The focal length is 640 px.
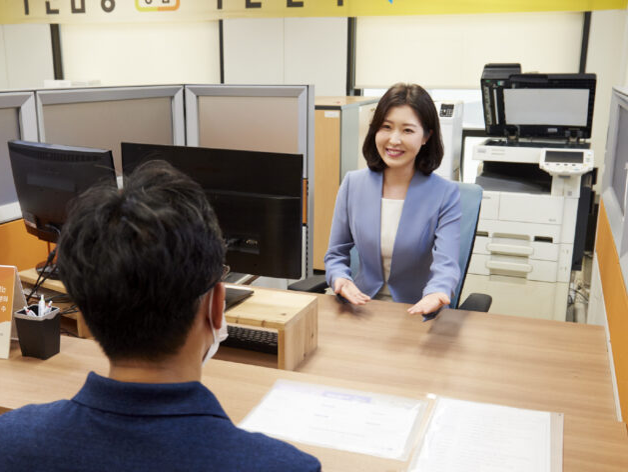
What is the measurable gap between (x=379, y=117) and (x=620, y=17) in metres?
3.60

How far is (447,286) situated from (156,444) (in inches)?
54.5

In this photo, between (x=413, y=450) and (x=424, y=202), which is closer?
(x=413, y=450)

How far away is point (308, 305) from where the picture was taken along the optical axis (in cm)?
157

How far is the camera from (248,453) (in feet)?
2.12

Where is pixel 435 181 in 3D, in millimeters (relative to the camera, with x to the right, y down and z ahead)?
(405, -181, 2154)

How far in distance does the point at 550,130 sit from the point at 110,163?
109 inches

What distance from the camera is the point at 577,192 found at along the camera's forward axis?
10.7 ft

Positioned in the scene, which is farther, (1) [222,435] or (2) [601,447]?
(2) [601,447]

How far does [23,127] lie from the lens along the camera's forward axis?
204cm

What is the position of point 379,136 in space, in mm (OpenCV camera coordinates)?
(220, -333, 2161)

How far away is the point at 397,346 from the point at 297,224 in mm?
395

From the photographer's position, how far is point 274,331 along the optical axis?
158cm

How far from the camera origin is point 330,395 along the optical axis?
1267mm

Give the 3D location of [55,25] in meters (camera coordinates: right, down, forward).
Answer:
(-2.62, -2.13, 6.40)

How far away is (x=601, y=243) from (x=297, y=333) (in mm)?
1329

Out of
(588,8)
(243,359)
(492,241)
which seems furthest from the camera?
(588,8)

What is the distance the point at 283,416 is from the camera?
1.19 meters

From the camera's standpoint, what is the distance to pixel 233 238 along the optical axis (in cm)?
168

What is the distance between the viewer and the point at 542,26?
16.7 feet

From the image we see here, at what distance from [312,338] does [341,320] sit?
211mm

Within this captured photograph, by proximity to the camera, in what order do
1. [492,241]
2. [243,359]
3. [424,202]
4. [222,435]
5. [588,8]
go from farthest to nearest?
1. [588,8]
2. [492,241]
3. [424,202]
4. [243,359]
5. [222,435]

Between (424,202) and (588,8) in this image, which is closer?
(424,202)
